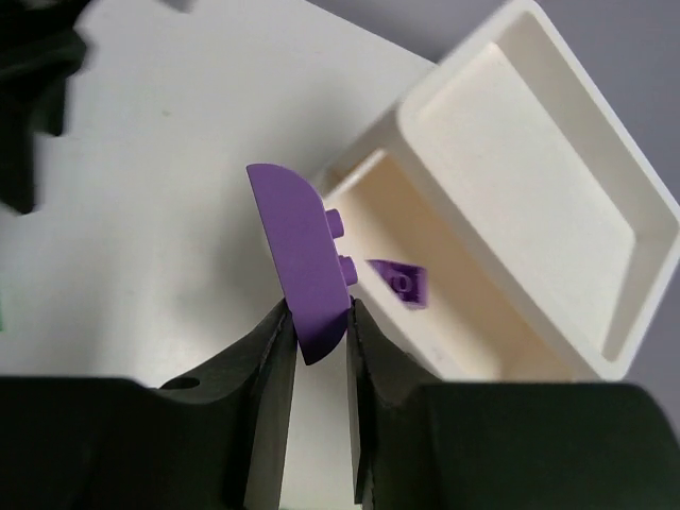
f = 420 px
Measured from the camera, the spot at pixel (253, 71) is 20.4 inches away.
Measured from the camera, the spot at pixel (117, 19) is 17.6 inches away.
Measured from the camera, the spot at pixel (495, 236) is 11.1 inches away.
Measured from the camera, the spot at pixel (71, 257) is 14.7 inches away.
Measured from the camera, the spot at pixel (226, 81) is 19.5 inches away.
